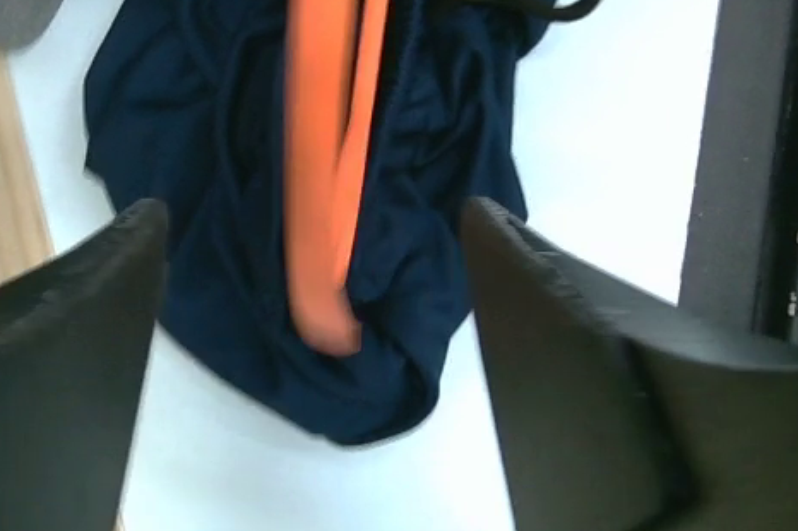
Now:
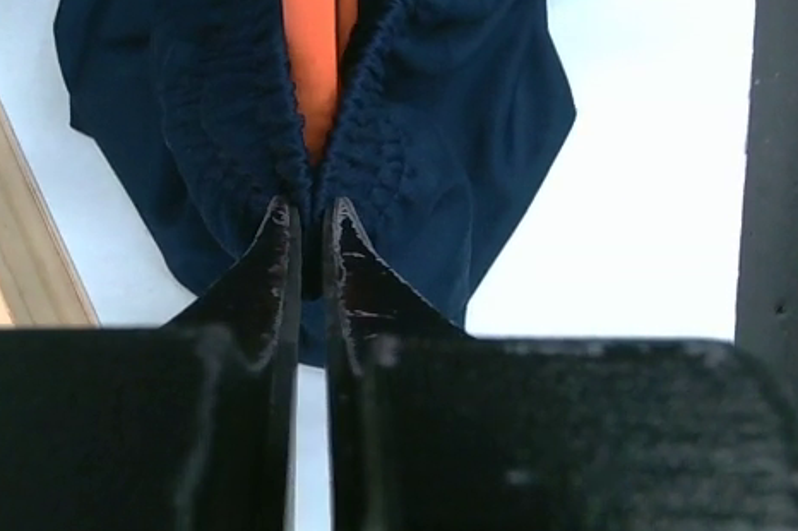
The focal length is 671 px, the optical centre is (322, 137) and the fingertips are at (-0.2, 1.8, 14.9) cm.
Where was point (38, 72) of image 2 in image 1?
[64, 116]
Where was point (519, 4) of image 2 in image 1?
[486, 122]
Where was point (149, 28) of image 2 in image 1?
[166, 94]
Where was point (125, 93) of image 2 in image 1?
[136, 147]
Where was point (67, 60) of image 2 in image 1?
[91, 110]
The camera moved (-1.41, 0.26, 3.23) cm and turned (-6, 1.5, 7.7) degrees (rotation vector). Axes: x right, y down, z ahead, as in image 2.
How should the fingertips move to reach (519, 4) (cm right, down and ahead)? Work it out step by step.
In image 1: (486, 122)
Lens distortion: small
Without the rotation = (486, 122) rotated by (6, -1.5, -7.7) degrees = (461, 31)
Shift in x = 461 - 519 = -58 px
Pixels from centre = 461 - 322 = 139 px
Depth = (focal length × move right - pixels from centre × move ahead) / shift = (671 × (-1.41) - 139 × 3.23) / (-58) = (-946.11 - 448.97) / (-58) = -1395.08 / (-58) = 24.1 cm
Right of the camera = (x - centre x) × depth / focal length = (519 - 322) × 24.1 / 671 = 7.1 cm
Down from the camera = (y - centre y) × depth / focal length = (4 - 137) × 24.1 / 671 = -4.8 cm
Offset = (right, down, depth) - fingertips = (7.1, -4.8, 24.1) - (-0.2, 1.8, 14.9) = (7.3, -6.6, 9.2) cm
Is that point where the fingertips would close? no
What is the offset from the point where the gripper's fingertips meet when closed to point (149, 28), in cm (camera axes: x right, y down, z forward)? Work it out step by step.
In image 1: (166, 94)
Lens distortion: small
Without the rotation = (166, 94) rotated by (6, -1.5, -7.7) degrees = (136, 45)
Shift in y = 45 - 28 = 17 px
Pixels from centre = 45 - 137 = -92 px
Depth = (focal length × move down - pixels from centre × move ahead) / shift = (671 × 0.26 - (-92) × 3.23) / 17 = (174.46 - (-297.16)) / 17 = 471.62 / 17 = 27.7 cm
Right of the camera = (x - centre x) × depth / focal length = (149 - 322) × 27.7 / 671 = -7.1 cm
Down from the camera = (y - centre y) × depth / focal length = (28 - 137) × 27.7 / 671 = -4.5 cm
Offset = (right, down, depth) - fingertips = (-7.1, -4.5, 27.7) - (-0.2, 1.8, 14.9) = (-6.9, -6.3, 12.8) cm
Is that point where the fingertips would close? no
